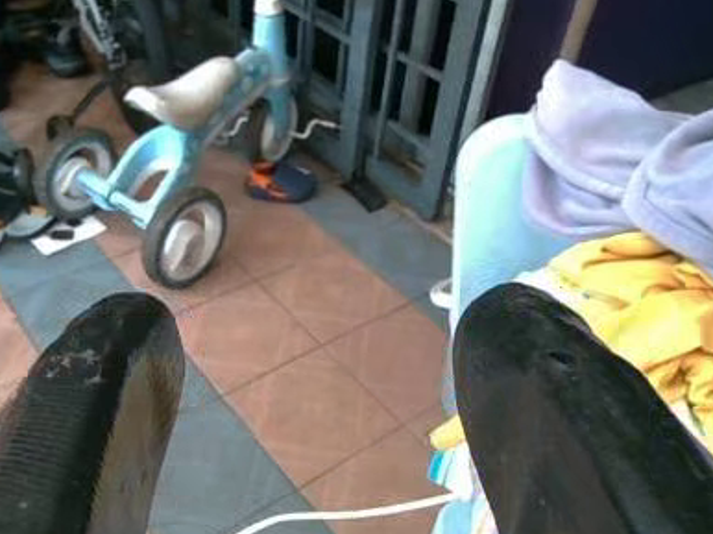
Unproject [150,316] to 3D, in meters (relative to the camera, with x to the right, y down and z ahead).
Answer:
(-0.025, 0.006, 0.087)

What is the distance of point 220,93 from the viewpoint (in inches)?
49.77

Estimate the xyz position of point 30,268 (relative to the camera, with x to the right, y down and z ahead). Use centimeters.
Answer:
(-55.4, 0.3, 121.3)

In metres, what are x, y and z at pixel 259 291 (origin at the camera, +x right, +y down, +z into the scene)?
(-0.163, 0.041, 1.231)

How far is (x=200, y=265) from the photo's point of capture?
47.82 inches

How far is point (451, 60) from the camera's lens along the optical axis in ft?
4.084

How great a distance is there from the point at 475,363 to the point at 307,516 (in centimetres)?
89.7

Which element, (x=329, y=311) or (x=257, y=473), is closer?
(x=257, y=473)

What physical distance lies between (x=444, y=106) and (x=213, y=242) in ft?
1.478

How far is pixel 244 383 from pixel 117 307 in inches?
40.52

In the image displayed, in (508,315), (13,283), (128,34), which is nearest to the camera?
(508,315)

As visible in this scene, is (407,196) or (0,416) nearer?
(0,416)

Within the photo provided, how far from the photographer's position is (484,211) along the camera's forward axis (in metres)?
0.479

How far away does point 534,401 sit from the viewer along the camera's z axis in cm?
8.0

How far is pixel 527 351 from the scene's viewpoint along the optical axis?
8.3 centimetres

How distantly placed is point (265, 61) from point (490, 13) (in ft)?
1.297

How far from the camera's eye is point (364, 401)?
109.1 centimetres

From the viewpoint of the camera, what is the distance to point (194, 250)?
3.934ft

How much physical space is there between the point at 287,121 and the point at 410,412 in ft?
2.088

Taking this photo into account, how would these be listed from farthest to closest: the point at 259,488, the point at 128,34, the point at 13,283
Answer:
1. the point at 128,34
2. the point at 13,283
3. the point at 259,488

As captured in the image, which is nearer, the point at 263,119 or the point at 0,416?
the point at 0,416

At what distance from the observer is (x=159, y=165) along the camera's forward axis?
4.136 feet

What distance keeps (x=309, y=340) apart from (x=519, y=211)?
73.0cm
